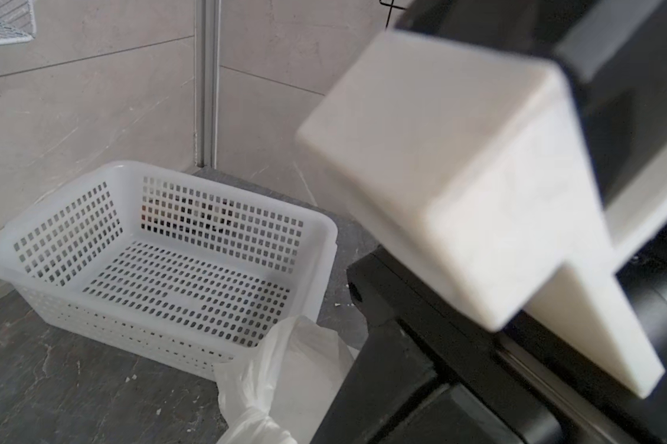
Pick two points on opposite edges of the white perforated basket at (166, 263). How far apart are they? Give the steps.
Real span ≈ 25.0 cm
Opposite edges: (126, 350), (182, 173)
Apparent span = sqrt((182 - 126)^2 + (350 - 173)^2) = 186 px
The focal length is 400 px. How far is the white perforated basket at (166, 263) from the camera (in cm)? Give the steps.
Distance from the camera = focal length * real span / apparent span = 400 * 25.0 / 186 = 53.8 cm
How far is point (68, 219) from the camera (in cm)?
52.0
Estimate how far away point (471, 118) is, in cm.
4.7
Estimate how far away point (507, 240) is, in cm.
5.0
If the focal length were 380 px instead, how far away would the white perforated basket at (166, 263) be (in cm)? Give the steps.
Distance from the camera = focal length * real span / apparent span = 380 * 25.0 / 186 = 51.1 cm
